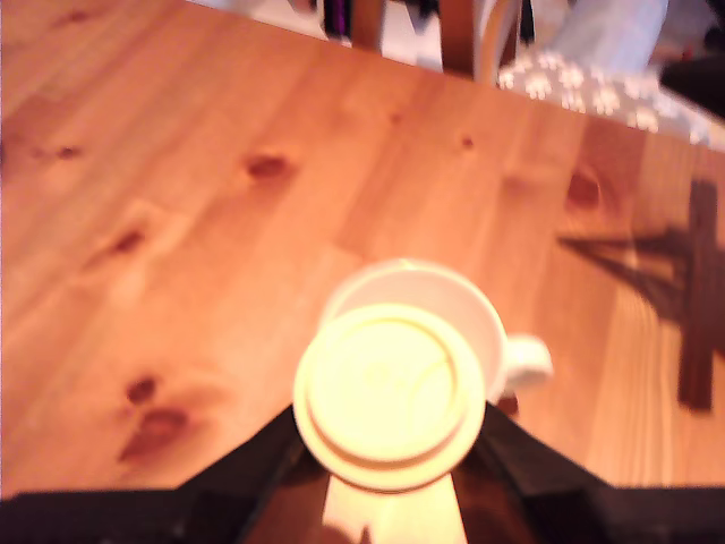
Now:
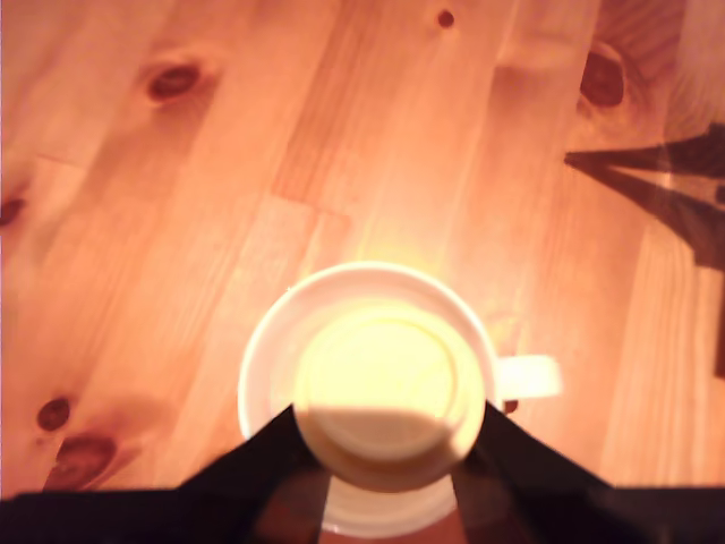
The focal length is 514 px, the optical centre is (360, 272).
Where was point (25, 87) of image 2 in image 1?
[156, 160]
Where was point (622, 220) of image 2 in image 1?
[600, 287]
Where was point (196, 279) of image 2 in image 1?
[268, 300]
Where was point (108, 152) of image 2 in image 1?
[212, 207]
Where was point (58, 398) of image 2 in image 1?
[147, 379]
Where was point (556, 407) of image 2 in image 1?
[551, 421]
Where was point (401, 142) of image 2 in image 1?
[432, 219]
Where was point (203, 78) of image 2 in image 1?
[289, 167]
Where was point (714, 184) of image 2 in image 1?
[670, 268]
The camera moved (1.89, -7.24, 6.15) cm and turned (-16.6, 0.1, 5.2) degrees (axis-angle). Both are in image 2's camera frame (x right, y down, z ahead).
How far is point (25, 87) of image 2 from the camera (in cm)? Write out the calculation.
Match in image 1: (156, 160)
Lens distortion: small
Corrected for the turn = (156, 160) rotated by (16.6, -0.1, -5.2) degrees = (115, 11)
Parallax in x = 115 - 25 = 90 px
Pixels from centre = 115 - 360 = -245 px
Depth = (focal length * move right - pixels from centre * move ahead) / parallax = (514 * 1.89 - (-245) * 6.15) / 90 = (971.46 - (-1506.75)) / 90 = 2478.21 / 90 = 27.5 cm
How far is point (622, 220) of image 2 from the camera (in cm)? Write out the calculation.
Match in image 1: (600, 287)
Lens distortion: small
Corrected for the turn = (600, 287) rotated by (16.6, -0.1, -5.2) degrees = (602, 112)
Parallax in y = 112 - 220 = -108 px
Pixels from centre = 112 - 272 = -160 px
Depth = (focal length * move down - pixels from centre * move ahead) / parallax = (514 * (-7.24) - (-160) * 6.15) / (-108) = (-3721.36 - (-984)) / (-108) = -2737.36 / (-108) = 25.3 cm
